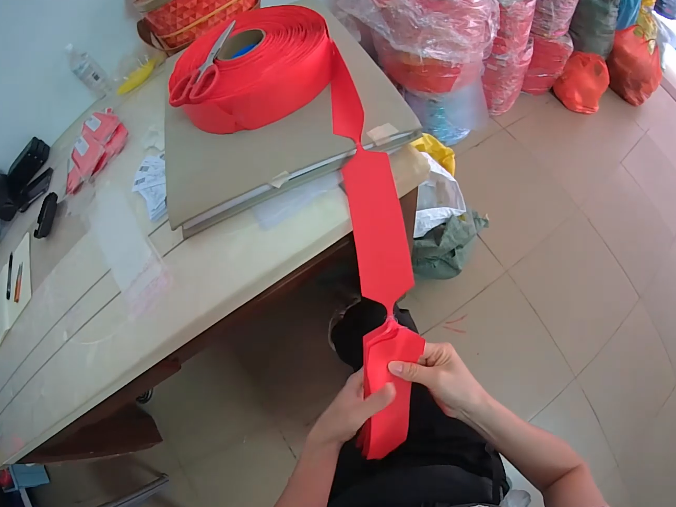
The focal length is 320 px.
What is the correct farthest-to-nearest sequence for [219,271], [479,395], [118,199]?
[118,199] → [219,271] → [479,395]

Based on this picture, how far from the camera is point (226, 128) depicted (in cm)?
40.5

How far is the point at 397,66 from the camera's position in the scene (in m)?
0.848

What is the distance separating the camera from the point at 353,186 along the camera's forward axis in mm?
372

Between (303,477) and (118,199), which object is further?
(118,199)

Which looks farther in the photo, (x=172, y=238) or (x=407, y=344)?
(x=172, y=238)

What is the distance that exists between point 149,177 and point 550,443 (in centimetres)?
68.4

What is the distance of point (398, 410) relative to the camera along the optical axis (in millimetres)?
345

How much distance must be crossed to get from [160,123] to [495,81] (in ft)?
4.201

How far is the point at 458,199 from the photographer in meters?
0.795

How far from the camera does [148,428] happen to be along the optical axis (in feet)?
3.269

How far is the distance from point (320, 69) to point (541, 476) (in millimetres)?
606

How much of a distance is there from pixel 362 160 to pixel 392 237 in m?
0.099

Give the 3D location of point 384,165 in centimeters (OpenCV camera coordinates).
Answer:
(5.2, -9.9, 35.0)

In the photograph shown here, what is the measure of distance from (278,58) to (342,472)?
60.2 centimetres

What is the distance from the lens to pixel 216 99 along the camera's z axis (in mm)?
348

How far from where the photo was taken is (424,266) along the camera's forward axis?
94.3 cm

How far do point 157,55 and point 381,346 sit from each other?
2.707ft

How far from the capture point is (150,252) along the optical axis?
40.9cm

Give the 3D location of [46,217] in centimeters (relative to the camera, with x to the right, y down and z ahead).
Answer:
(-65.9, -8.9, 49.7)

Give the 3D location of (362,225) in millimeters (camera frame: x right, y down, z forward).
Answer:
(28, -32, 364)

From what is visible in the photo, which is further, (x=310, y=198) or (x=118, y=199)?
(x=118, y=199)

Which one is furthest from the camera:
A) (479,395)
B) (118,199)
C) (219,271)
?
(118,199)
